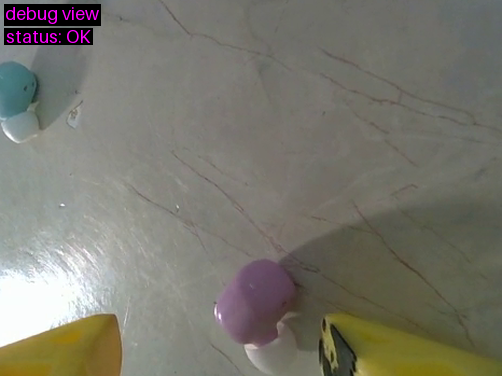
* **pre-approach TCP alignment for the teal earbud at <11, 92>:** Left: 7.0 cm and up: 3.6 cm
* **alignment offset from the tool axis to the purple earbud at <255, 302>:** Right: 0.8 cm and up: 0.6 cm
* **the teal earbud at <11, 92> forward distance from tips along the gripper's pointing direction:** 7.2 cm
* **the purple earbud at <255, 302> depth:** 9.4 cm
